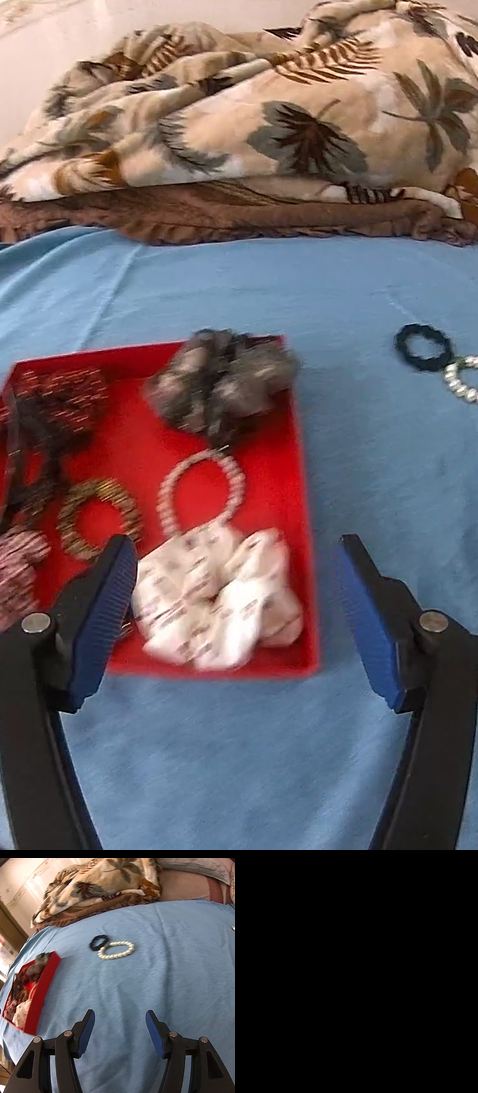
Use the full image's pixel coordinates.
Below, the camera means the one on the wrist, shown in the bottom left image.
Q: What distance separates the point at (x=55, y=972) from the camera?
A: 272 mm
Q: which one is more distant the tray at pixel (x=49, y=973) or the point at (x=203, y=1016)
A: the tray at pixel (x=49, y=973)
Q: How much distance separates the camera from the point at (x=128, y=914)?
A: 333 mm
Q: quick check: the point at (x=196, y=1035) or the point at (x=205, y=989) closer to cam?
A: the point at (x=196, y=1035)
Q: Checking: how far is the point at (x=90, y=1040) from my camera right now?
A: 141 mm
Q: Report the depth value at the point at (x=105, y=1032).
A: 144 mm
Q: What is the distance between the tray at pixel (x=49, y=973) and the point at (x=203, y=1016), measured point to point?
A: 337 mm
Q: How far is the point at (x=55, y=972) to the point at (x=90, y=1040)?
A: 212 mm
